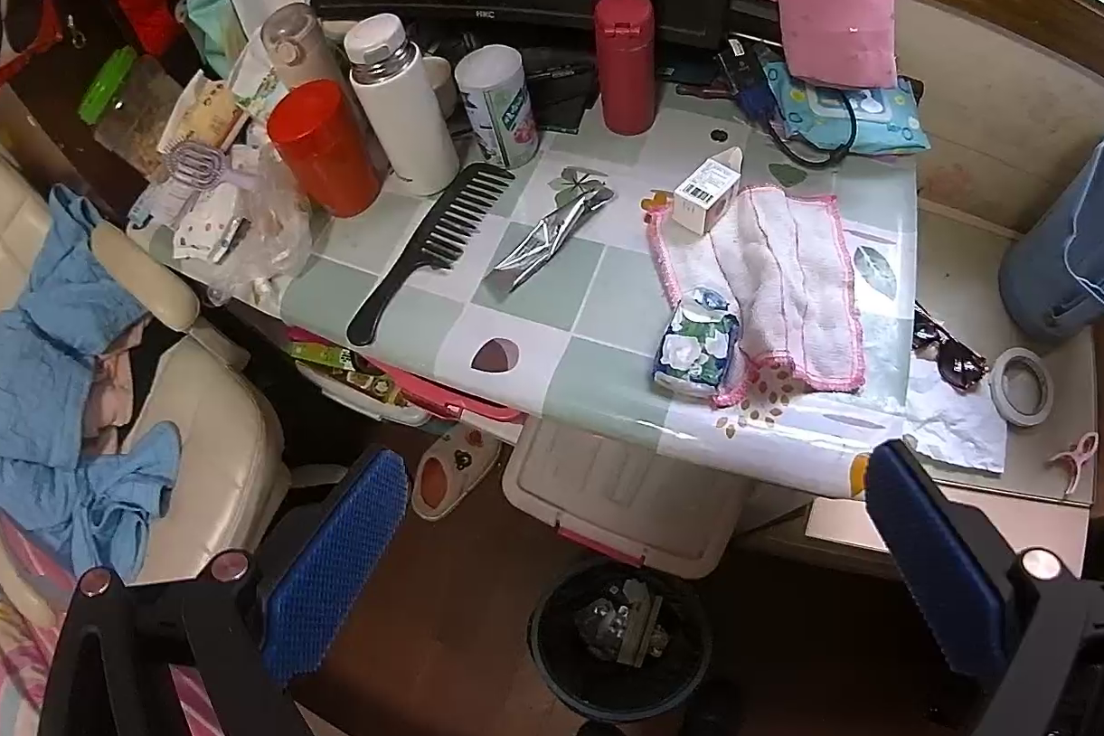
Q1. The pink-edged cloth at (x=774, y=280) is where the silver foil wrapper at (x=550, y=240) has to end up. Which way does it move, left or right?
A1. right

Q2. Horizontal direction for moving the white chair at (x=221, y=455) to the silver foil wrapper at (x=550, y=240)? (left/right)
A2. right

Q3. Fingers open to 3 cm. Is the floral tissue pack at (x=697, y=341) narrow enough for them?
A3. No.

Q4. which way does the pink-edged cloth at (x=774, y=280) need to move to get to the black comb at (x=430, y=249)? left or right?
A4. left

